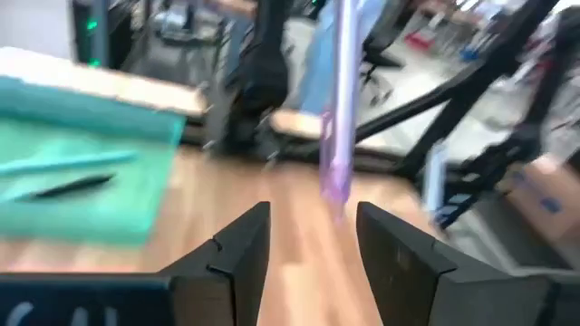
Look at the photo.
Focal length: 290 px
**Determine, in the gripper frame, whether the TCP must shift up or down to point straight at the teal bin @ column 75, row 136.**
down

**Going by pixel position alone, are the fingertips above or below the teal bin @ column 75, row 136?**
below

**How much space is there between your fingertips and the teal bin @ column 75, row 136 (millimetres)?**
430mm

